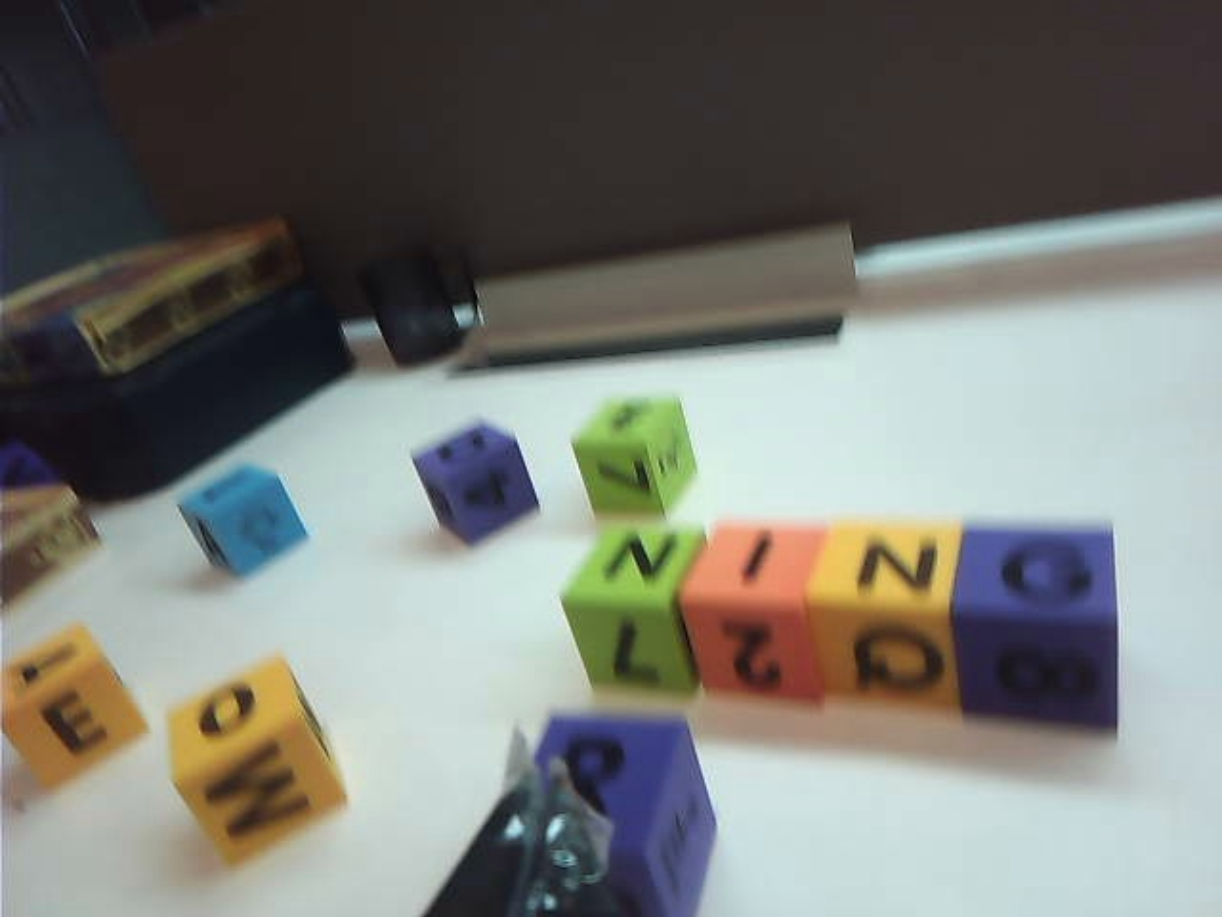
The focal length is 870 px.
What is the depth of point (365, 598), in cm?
50.9
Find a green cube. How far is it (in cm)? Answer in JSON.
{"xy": [634, 453], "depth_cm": 48.3}
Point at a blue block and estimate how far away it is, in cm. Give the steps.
Pixel: (243, 520)
Edge pixels: (201, 544), (287, 495)
Size in pixels = √((287 - 201)² + (544 - 495)²) = 99 px
Physical size ≈ 6.3 cm
Distance = focal length × physical size / size in pixels = 870 × 6.3 / 99 = 55.4 cm
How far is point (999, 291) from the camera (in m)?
0.652
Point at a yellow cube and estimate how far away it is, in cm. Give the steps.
Pixel: (256, 774)
Edge pixels: (213, 690), (288, 832)
Size in pixels = √((288 - 213)² + (832 - 690)²) = 161 px
Physical size ≈ 6.7 cm
Distance = focal length × physical size / size in pixels = 870 × 6.7 / 161 = 36.2 cm
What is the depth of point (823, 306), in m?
0.719
